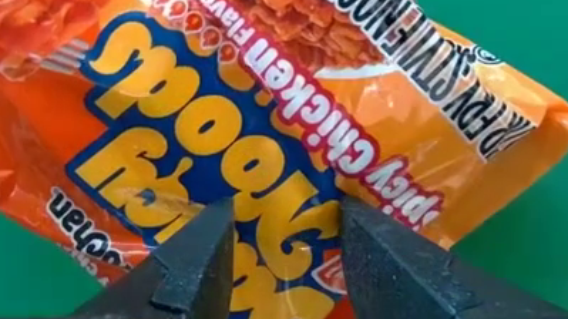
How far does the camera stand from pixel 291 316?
0.365 ft

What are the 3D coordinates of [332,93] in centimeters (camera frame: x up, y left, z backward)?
(1.4, -1.0, -9.9)

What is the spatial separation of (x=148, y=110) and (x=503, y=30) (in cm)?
9.9

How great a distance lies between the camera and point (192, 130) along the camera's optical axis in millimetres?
101

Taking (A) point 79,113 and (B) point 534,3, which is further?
(B) point 534,3

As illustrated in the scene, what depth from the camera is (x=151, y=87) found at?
3.86 inches

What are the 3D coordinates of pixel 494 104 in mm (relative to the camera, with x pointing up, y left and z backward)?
(12, -44, -101)

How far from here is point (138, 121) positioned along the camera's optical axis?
100 millimetres

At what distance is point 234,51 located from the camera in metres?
0.097

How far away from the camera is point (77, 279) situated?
0.150 m

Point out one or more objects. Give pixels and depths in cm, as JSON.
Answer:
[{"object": "orange packet", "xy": [227, 76], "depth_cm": 9.9}]

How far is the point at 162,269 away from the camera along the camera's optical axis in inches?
2.76

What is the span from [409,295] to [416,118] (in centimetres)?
4.2

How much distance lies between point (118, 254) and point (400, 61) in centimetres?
7.7

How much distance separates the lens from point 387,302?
0.263ft

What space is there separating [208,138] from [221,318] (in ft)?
0.124

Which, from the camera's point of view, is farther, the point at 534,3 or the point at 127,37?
the point at 534,3

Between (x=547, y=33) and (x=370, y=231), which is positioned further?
(x=547, y=33)
